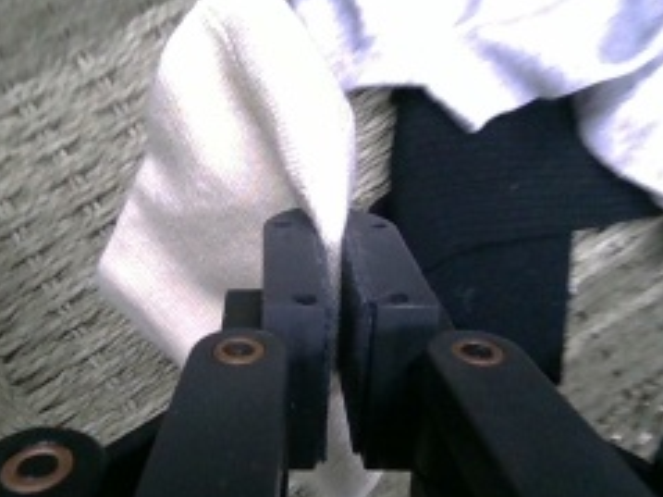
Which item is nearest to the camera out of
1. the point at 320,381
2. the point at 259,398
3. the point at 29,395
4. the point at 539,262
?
the point at 259,398

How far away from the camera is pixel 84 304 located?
7.81 inches

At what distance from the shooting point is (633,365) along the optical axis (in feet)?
0.763

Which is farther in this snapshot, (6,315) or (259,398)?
(6,315)

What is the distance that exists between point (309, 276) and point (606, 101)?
16.1 cm

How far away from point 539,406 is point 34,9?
0.677 ft

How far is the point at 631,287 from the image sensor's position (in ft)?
0.766

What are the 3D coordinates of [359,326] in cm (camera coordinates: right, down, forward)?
(0.4, 1.1, 8.9)

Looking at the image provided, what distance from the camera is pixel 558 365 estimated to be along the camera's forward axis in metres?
0.209

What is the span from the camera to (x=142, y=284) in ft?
0.521

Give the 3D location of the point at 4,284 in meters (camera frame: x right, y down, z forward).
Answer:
(-0.110, 0.012, 0.194)

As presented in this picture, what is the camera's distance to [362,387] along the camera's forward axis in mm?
88

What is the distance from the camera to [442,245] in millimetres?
207

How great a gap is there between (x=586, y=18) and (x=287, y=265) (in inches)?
6.34

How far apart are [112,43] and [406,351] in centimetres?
16.9

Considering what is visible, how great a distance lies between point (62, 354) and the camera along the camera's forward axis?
0.196 meters

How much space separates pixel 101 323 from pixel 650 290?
201 mm

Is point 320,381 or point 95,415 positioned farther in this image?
point 95,415

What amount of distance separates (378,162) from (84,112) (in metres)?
0.104

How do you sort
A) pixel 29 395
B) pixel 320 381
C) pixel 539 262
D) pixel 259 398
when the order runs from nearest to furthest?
1. pixel 259 398
2. pixel 320 381
3. pixel 29 395
4. pixel 539 262

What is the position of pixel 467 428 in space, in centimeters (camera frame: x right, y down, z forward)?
(1.4, 1.9, 6.6)

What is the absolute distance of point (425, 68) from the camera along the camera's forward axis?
7.78 inches
